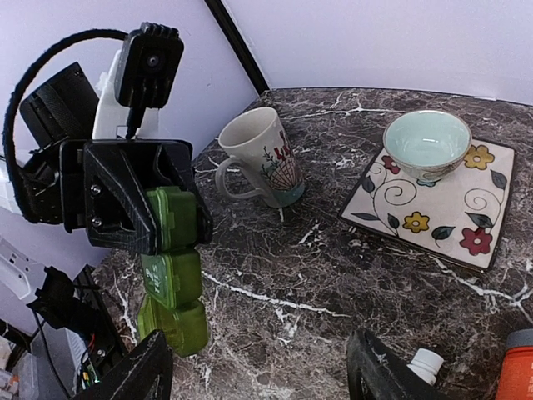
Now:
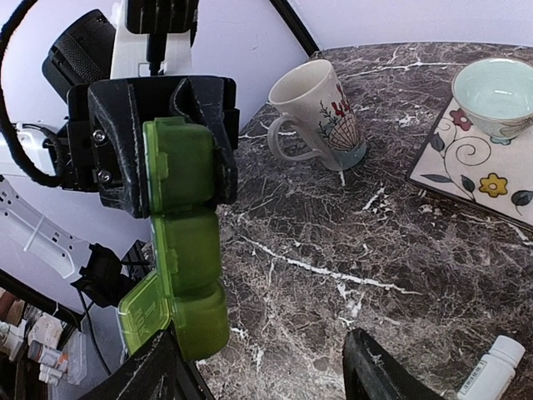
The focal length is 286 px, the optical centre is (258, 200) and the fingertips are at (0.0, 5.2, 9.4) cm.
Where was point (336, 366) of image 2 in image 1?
[276, 380]
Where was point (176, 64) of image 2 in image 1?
[146, 128]
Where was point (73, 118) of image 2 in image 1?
[66, 171]
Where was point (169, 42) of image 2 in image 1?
[146, 113]
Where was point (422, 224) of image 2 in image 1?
[351, 256]
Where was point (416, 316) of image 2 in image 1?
[346, 335]
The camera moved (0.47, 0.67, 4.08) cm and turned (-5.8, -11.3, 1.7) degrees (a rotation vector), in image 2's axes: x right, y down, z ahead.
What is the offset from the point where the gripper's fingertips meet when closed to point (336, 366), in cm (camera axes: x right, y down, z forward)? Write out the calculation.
Match in image 1: (276, 380)
Lens distortion: too large to triangulate
Depth ≈ 24.1 cm
Right of the camera ≈ 7.6 cm
Down from the camera ≈ 16.2 cm
From the fingertips = (right, down, depth) - fingertips = (7.6, 16.2, 24.1) - (0.0, 5.2, 9.4) = (7.6, 11.0, 14.7) cm
If I closed now, would that point be between the fingertips? no
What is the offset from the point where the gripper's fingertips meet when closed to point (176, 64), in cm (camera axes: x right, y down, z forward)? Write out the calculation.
Match in image 1: (146, 128)
Lens distortion: too large to triangulate
Depth ≈ 14.8 cm
Right of the camera ≈ -4.8 cm
Down from the camera ≈ -7.9 cm
From the fingertips = (right, down, depth) - fingertips = (-4.8, -7.9, 14.8) - (0.0, 5.2, 9.4) = (-4.8, -13.1, 5.4) cm
If I closed now, would that point be between the fingertips? no
